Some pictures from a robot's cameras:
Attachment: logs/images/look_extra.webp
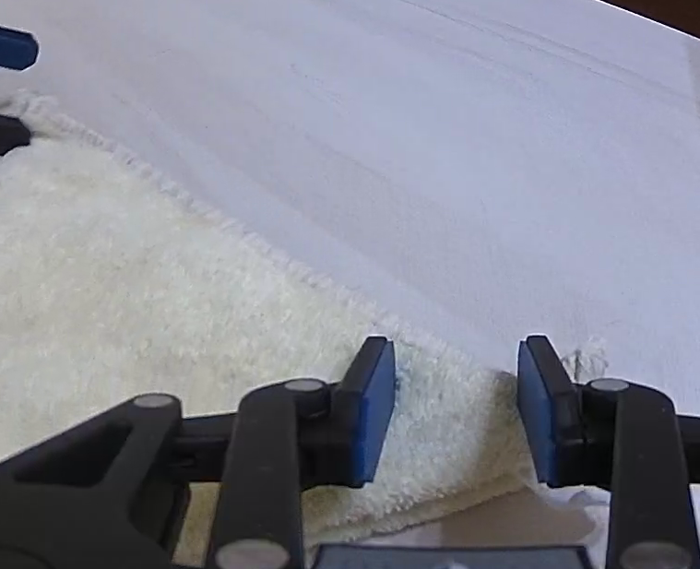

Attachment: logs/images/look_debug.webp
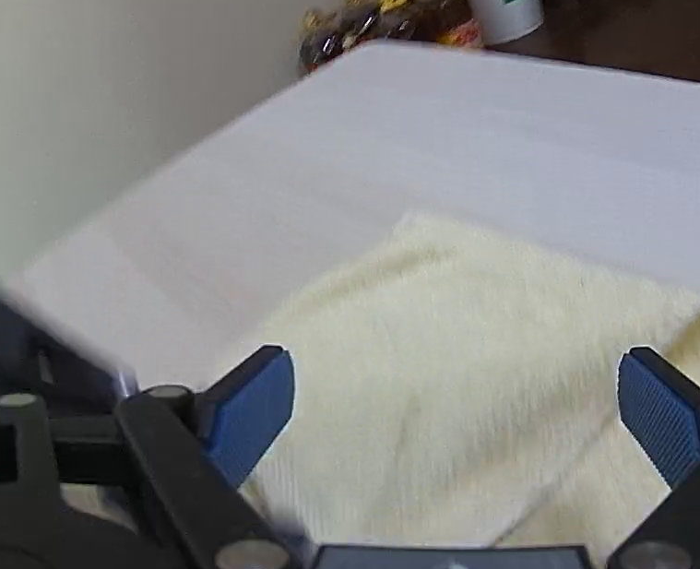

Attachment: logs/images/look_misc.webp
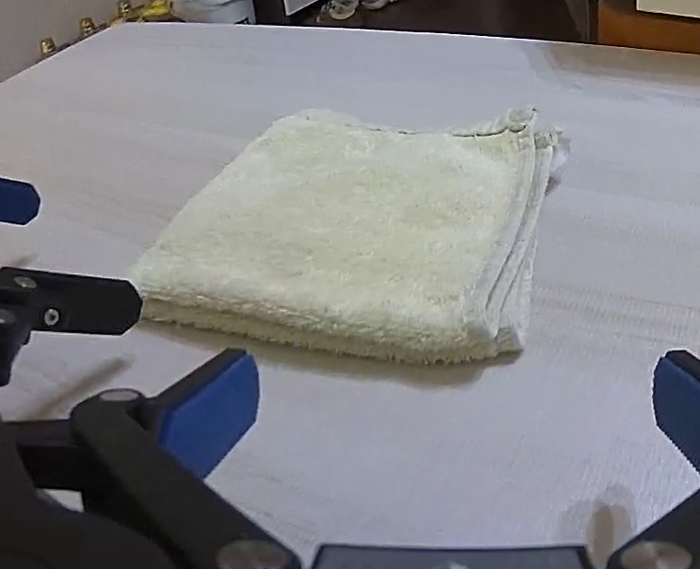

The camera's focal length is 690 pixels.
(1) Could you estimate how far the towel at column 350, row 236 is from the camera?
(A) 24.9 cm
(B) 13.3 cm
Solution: (A) 24.9 cm
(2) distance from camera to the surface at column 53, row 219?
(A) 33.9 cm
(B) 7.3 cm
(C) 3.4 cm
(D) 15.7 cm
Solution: (A) 33.9 cm
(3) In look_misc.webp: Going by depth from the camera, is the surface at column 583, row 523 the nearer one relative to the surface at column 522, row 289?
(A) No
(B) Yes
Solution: (B) Yes
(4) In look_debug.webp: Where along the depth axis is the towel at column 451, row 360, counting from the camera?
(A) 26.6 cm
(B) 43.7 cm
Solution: (A) 26.6 cm
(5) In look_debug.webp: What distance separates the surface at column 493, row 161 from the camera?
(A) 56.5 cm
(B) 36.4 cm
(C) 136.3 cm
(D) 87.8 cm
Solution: (B) 36.4 cm
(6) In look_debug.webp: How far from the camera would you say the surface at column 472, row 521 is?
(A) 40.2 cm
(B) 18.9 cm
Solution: (B) 18.9 cm
